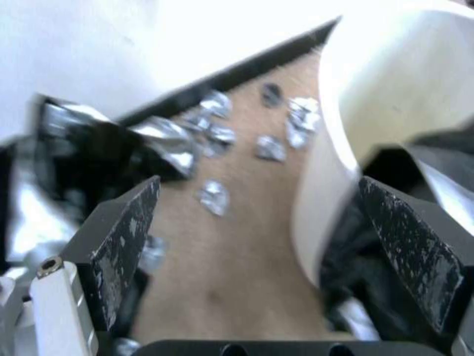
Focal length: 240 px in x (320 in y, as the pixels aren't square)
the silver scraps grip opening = 0.060m.
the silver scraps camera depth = 0.491m.
